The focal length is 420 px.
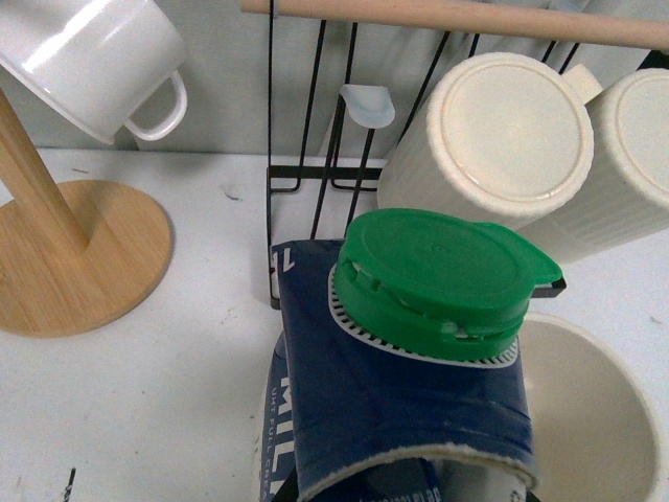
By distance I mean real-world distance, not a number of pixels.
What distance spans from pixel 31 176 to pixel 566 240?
29.0 cm

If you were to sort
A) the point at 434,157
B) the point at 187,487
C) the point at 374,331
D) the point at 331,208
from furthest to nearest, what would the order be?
the point at 331,208 > the point at 187,487 > the point at 434,157 > the point at 374,331

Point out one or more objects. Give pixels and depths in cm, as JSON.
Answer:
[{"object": "wooden stand", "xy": [72, 263], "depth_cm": 26.7}, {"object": "small white cup", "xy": [106, 53], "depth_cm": 18.6}, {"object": "green cap", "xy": [439, 271], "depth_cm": 7.7}]

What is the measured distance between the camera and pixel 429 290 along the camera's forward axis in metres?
0.072

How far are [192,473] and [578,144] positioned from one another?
9.62 inches

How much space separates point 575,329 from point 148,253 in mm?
258

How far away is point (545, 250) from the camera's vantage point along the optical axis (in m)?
0.251

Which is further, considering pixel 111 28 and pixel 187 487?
pixel 187 487

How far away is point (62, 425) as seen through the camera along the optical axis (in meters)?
0.223

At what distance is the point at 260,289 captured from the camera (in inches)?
11.43

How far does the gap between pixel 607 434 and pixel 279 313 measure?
7.58 inches

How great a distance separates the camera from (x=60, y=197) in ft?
0.783

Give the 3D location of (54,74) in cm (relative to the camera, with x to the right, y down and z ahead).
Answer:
(-12.0, -7.8, 17.8)

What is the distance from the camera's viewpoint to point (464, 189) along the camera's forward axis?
16.7 centimetres

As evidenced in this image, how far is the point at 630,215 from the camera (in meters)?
0.194

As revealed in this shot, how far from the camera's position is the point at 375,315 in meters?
0.074

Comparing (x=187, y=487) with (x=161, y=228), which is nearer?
(x=187, y=487)

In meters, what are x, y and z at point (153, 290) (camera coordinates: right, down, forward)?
(-0.121, 0.022, 0.277)
